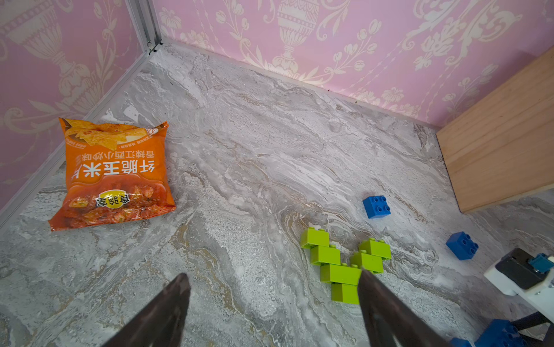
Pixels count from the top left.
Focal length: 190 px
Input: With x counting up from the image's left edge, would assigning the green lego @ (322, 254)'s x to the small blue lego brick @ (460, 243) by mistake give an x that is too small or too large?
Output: too small
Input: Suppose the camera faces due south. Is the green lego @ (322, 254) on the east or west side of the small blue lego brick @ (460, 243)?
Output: east
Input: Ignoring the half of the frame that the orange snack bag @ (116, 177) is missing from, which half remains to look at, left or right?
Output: left
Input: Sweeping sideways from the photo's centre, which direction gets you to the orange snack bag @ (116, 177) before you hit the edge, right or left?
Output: left
